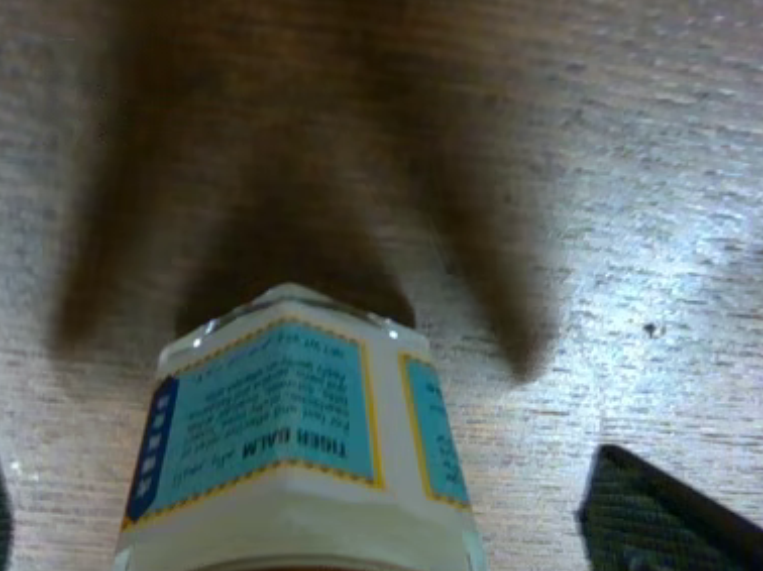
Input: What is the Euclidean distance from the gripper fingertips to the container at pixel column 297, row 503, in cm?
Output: 3.6 centimetres
